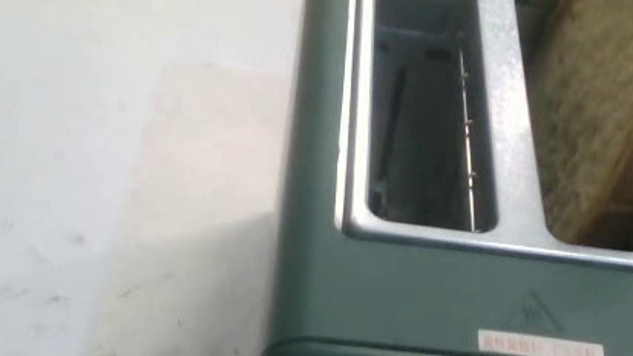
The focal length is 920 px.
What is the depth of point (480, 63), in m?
0.299
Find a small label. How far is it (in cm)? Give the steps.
Position in the image: (543, 347)
Edges: (478, 340), (604, 355)
Apparent span = sqrt((604 - 478)^2 + (355 - 340)^2) = 127 px
Real span ≈ 3.1 cm
Depth = focal length * real span / apparent span = 920 * 3.1 / 127 = 22.5 cm
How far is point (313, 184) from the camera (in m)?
0.250
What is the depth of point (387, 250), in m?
0.236
